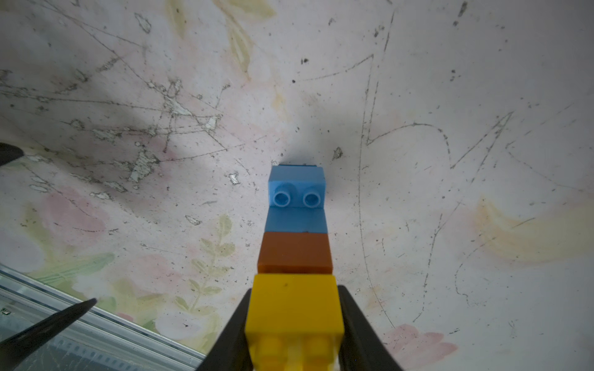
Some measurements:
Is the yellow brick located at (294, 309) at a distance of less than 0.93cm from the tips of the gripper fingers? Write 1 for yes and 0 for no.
0
